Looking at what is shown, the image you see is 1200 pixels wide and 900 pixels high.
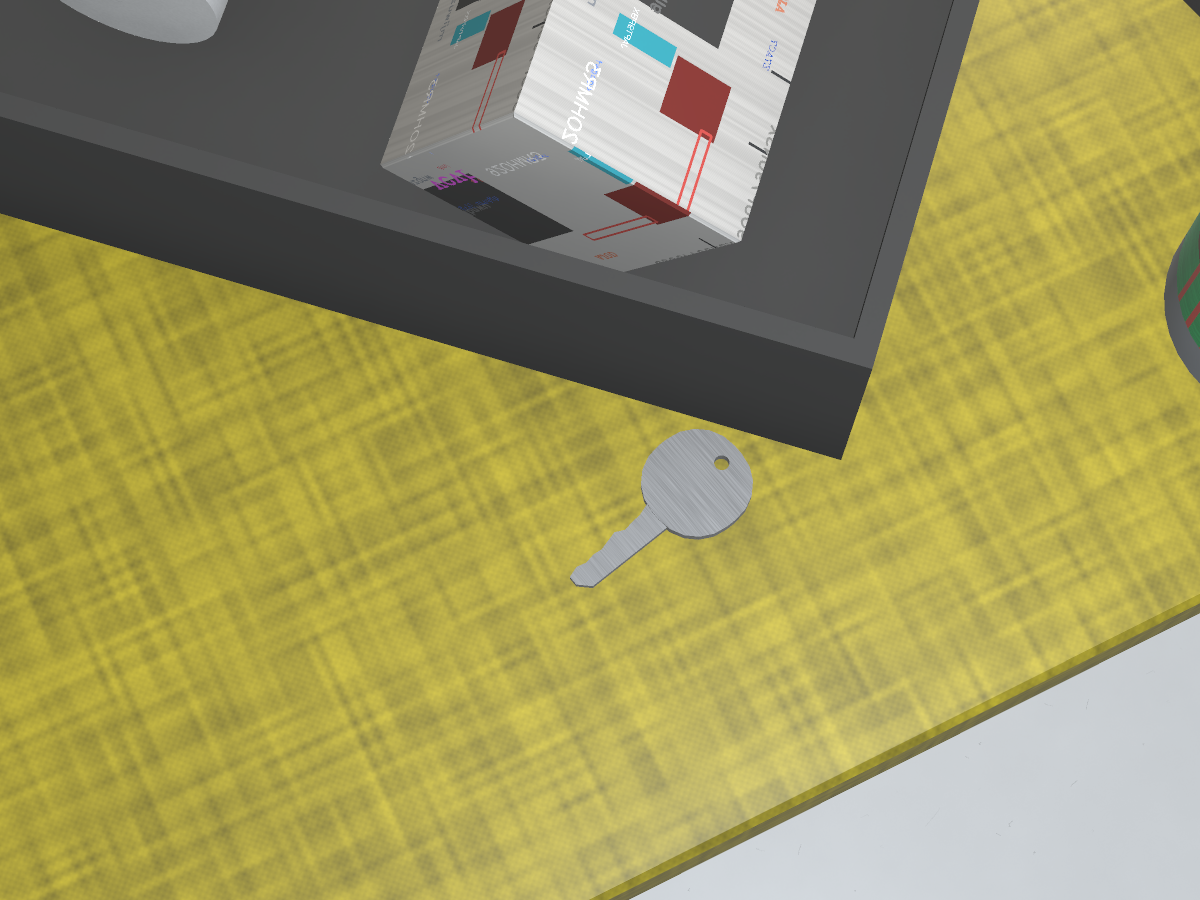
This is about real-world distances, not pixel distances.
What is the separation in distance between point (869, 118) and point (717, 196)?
0.090 metres

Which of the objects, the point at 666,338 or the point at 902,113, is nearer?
the point at 666,338

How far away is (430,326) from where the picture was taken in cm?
61.8

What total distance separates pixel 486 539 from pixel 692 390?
0.066 meters

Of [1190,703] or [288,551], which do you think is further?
[1190,703]

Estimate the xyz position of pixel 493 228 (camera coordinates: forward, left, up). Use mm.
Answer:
(634, 29, 59)

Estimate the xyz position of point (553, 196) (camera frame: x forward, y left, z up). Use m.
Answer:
(0.581, 0.011, 0.062)

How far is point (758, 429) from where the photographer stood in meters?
0.616

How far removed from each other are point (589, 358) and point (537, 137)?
73 millimetres

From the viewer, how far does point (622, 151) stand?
0.557 metres

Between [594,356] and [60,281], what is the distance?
14.8 centimetres

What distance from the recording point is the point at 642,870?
58.9 cm

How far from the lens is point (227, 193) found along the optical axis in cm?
56.8

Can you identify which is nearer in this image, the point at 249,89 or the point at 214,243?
the point at 214,243

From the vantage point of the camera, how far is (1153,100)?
2.126ft

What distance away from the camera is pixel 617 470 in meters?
0.618

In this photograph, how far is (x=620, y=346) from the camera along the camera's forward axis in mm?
586
